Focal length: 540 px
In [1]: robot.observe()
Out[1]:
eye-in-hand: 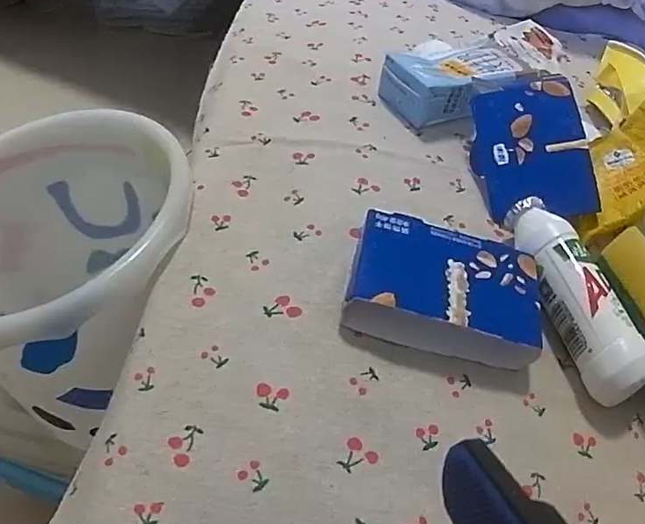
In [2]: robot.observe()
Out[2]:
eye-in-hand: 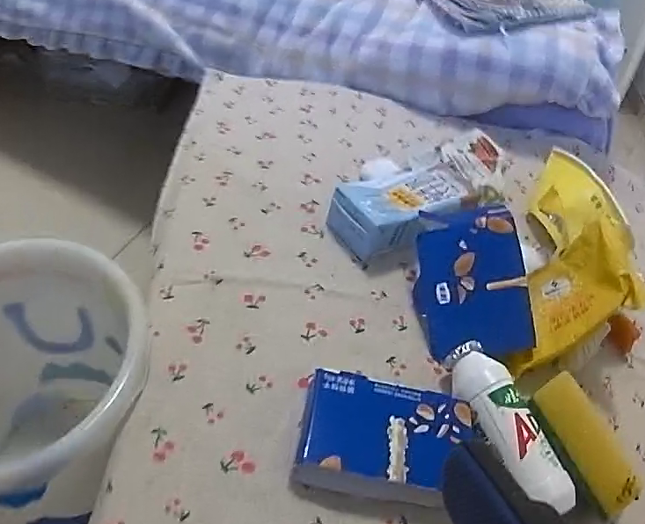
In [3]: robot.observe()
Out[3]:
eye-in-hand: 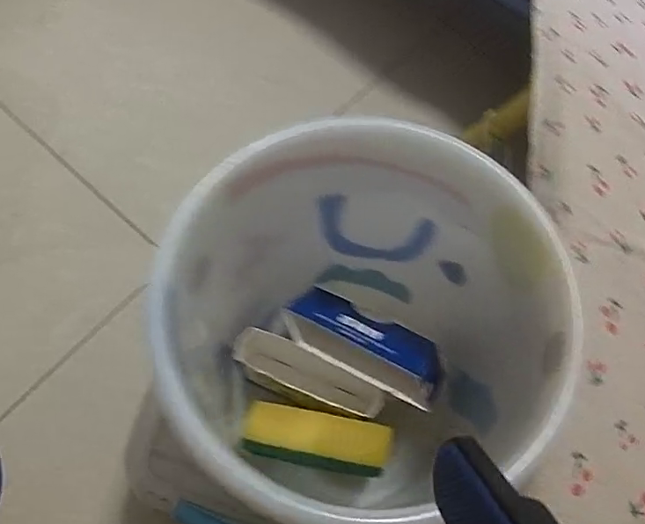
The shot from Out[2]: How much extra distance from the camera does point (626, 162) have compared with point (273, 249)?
52.5 inches
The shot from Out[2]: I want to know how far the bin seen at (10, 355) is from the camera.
14.9 inches
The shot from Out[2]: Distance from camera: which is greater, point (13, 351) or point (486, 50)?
Point (486, 50)
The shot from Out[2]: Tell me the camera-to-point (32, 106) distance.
38.6 inches
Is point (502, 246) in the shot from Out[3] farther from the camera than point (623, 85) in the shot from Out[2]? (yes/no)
No
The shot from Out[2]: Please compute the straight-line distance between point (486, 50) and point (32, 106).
35.4 inches
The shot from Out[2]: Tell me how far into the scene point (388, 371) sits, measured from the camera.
12.6 inches
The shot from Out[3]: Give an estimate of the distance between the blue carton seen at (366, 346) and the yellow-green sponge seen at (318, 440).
2.4 inches
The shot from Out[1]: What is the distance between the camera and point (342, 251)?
10.8 inches
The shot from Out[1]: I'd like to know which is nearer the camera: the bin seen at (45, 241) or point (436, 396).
Point (436, 396)
